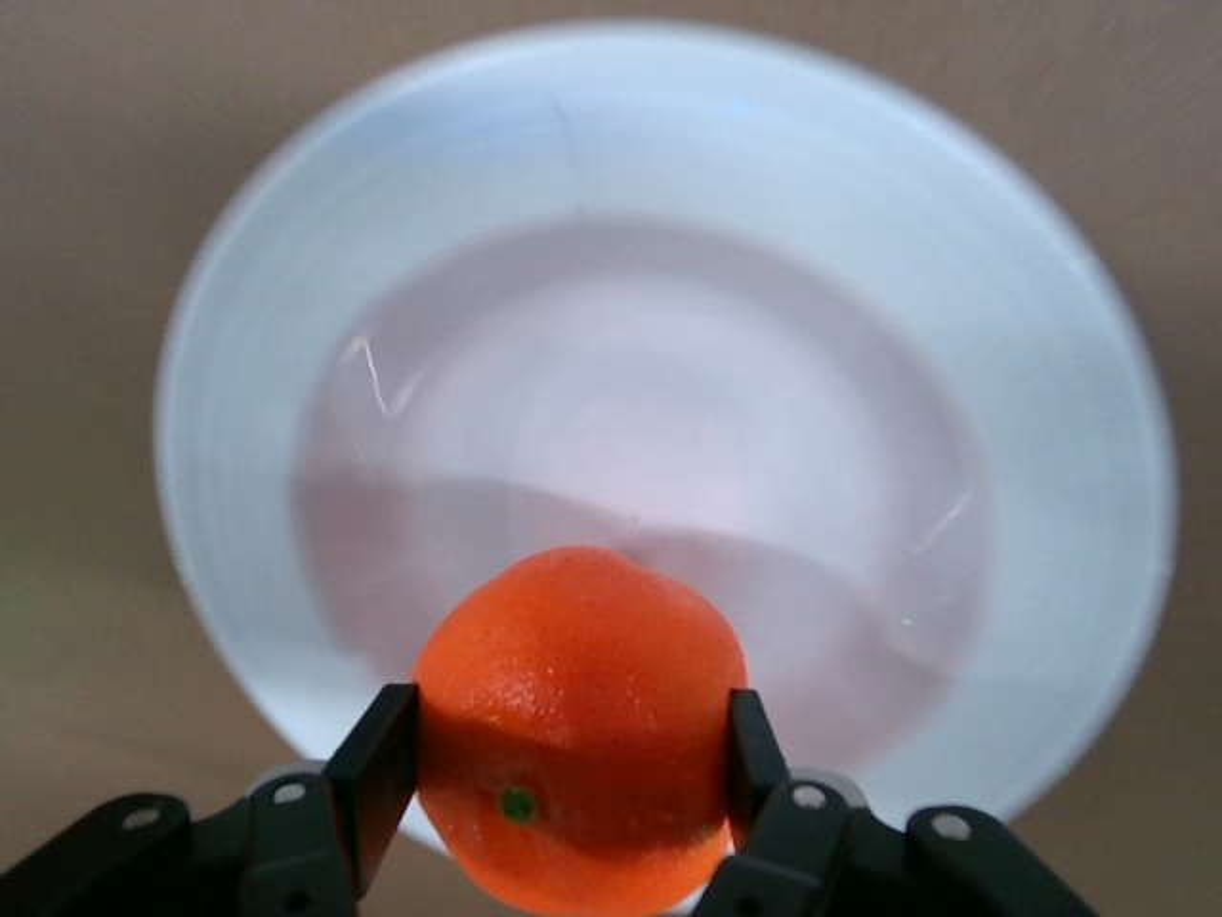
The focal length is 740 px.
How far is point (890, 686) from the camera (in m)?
0.183
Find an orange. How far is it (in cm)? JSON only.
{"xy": [581, 728], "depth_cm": 13.4}
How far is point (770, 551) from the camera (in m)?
0.180
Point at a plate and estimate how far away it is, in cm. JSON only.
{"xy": [669, 117], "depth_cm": 14.0}
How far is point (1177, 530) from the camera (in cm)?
16.3
